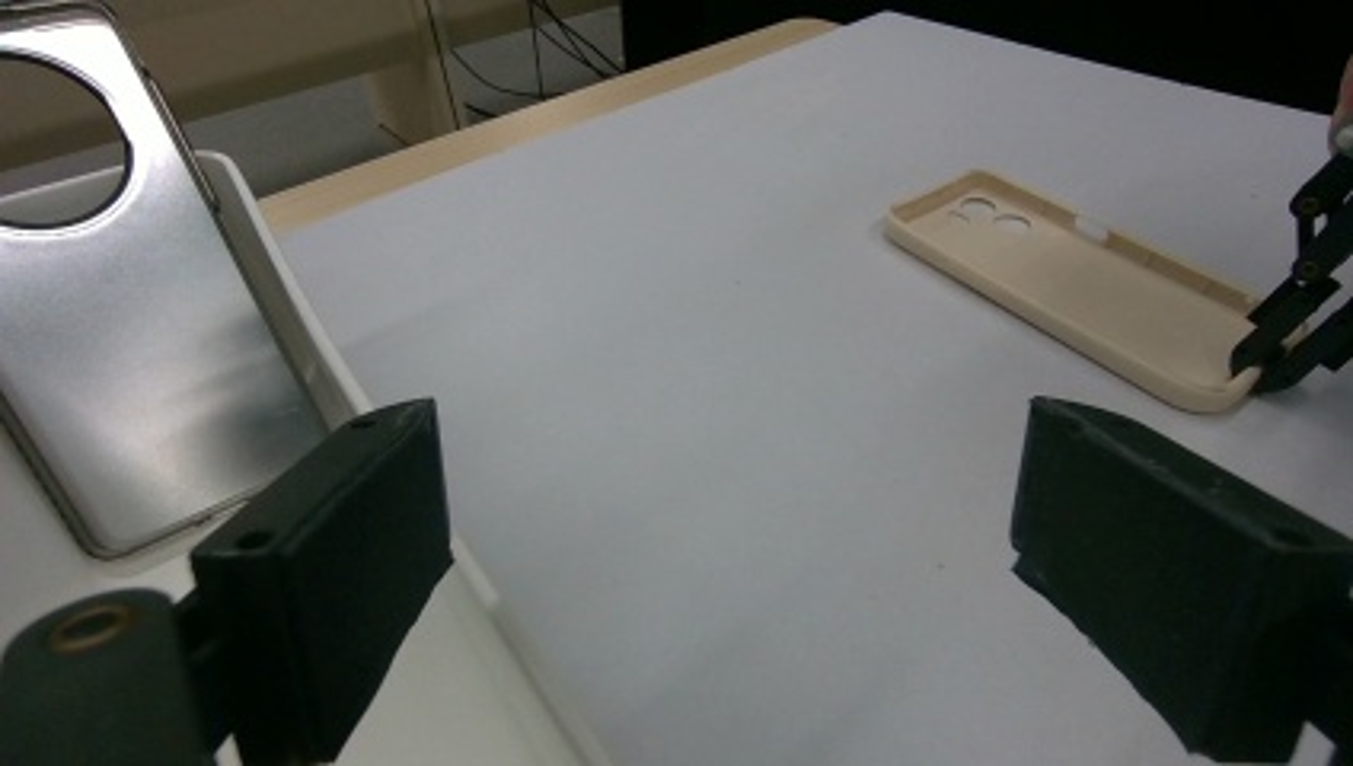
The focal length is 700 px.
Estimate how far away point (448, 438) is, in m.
0.265
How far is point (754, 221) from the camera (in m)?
0.372
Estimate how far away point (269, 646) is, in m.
0.062
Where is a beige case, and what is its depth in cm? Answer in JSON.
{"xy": [1147, 314], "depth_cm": 30.4}
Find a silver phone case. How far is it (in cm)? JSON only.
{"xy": [177, 390], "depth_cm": 22.6}
